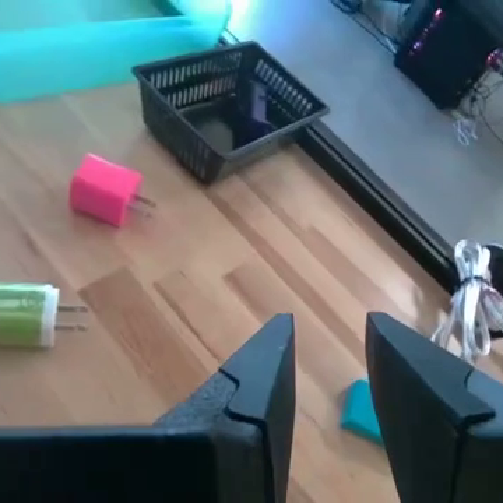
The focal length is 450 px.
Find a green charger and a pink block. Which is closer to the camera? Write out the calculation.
Green charger: pixel (17, 320), depth ~ 24.0 cm
Pink block: pixel (105, 187), depth ~ 30.6 cm
Depths: 24.0 < 30.6
Closer to the camera: green charger
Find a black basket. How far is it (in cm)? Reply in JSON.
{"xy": [228, 106], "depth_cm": 46.1}
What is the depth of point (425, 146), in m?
2.298
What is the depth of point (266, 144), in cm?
38.6
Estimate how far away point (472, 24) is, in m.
2.436
